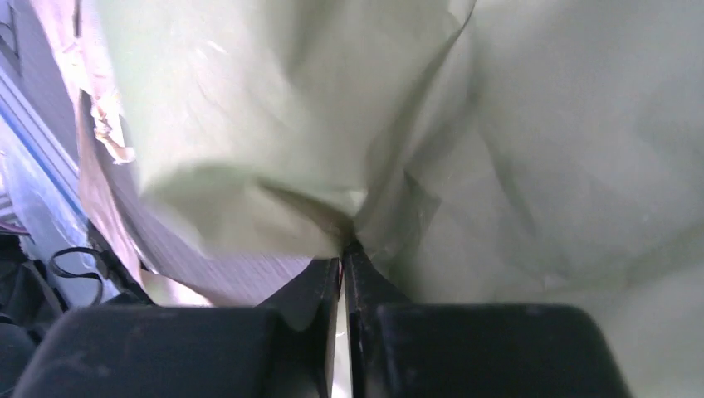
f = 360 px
(1) How far does the surface at (432, 123) lie from the point of view of this shot?
a. 2.8 cm
b. 10.8 cm
c. 5.5 cm
d. 21.3 cm
Solution: b.
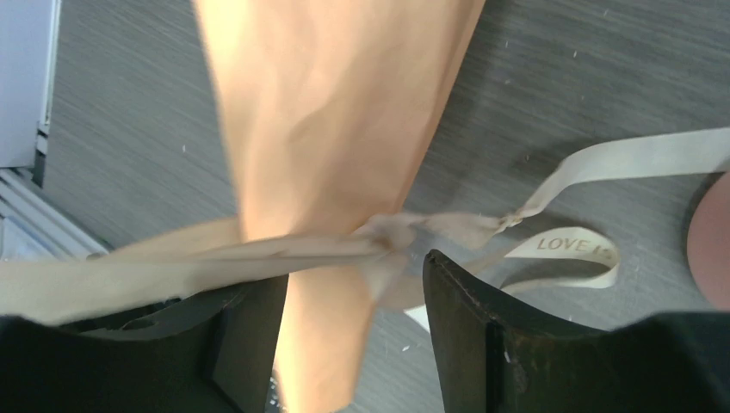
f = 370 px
(2) How far does the surface at (596, 164) lie from the point of view of this shot?
a. 24.4 cm
b. 43.1 cm
Solution: a.
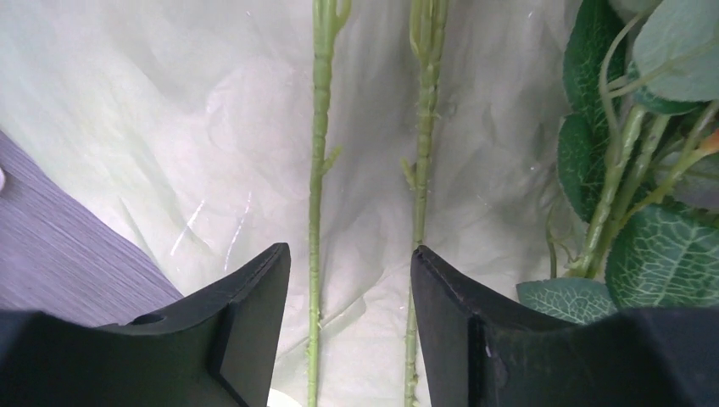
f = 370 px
(3) How far does the surface at (16, 277) lie from the point of view of this shot?
a. 25.7 cm
b. 55.9 cm
Solution: a.
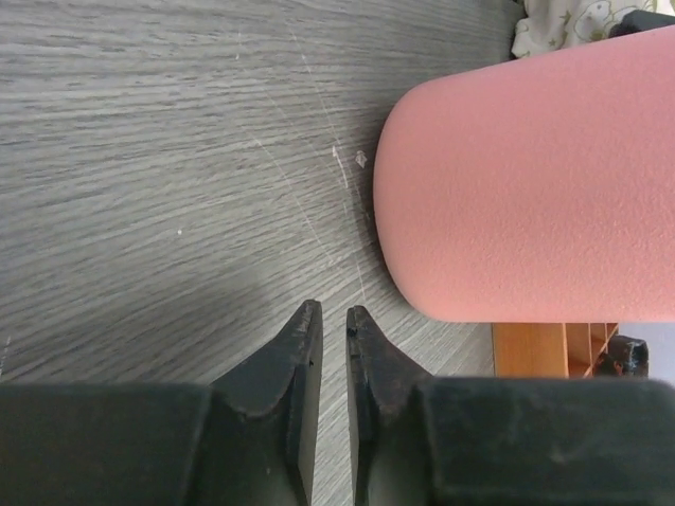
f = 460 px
(4) How far does the surface at (268, 366) lie from the point of view of this shot?
a. 8.9 cm
b. 5.9 cm
Solution: a.
